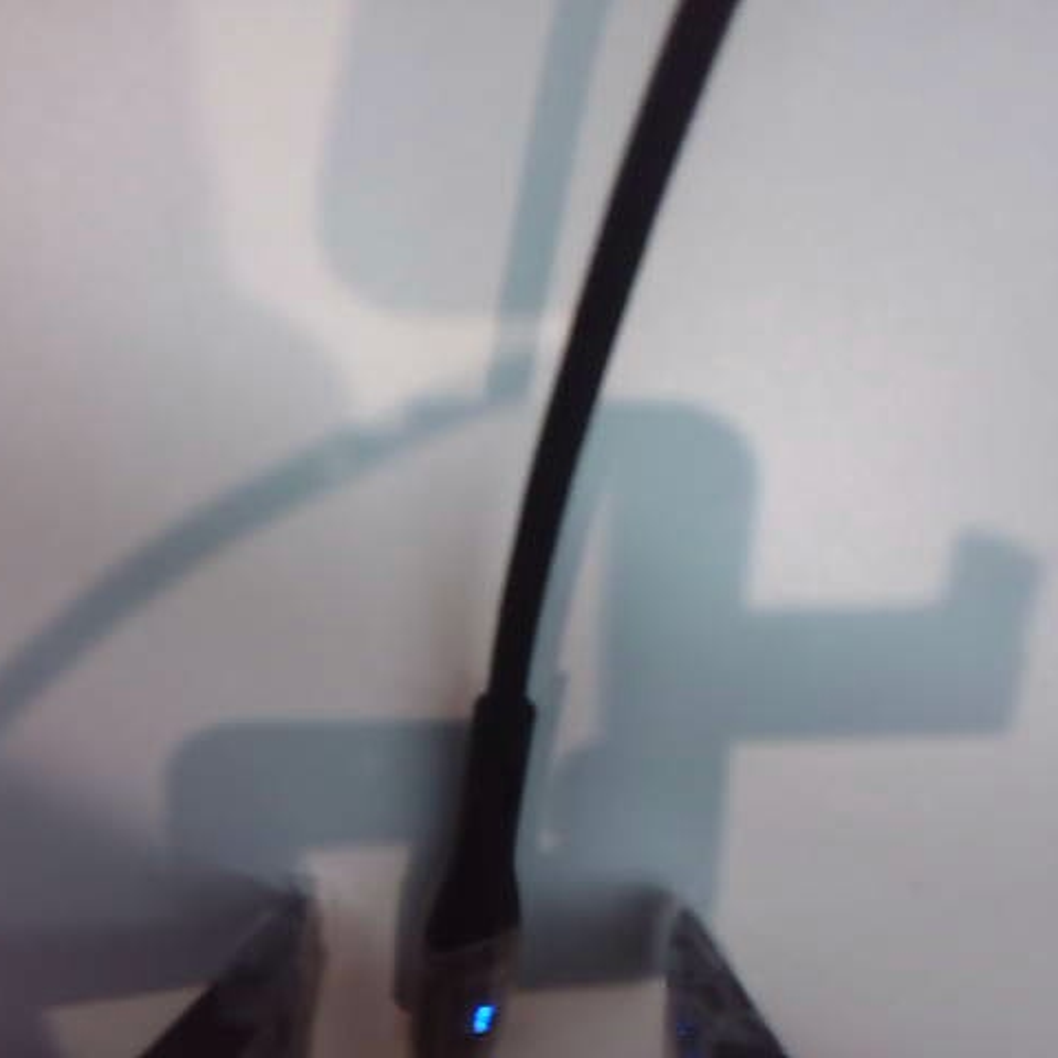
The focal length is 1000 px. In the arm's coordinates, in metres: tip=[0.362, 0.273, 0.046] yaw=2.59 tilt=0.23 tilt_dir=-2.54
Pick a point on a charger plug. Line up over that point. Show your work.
Charger plug: at (477, 913)
Going straight down, the gripper lands at: (490, 915)
Gap right in the picture ≈ -0.001 m
Gap up in the picture ≈ 0.002 m
Picture right, in the arm's axes = (cos(yaw), sin(yaw)) = (cos(2.59), sin(2.59)) = (-0.852, 0.524)
Picture up, in the arm's axes = (-sin(yaw), cos(yaw)) = (-0.524, -0.852)
Move = gap right × picture right + gap up × picture up = -0.001 × (-0.852, 0.524) + 0.002 × (-0.524, -0.852) = (0.000, -0.002) m
New position = tip + move = (0.362, 0.273) + (0.000, -0.002) = (0.362, 0.271) m
Distance to move = √(0.000² + (-0.002)²) = 0.002 m
Lined up before moving (within 0.02 m)? 0.002 < 0.02, so yes
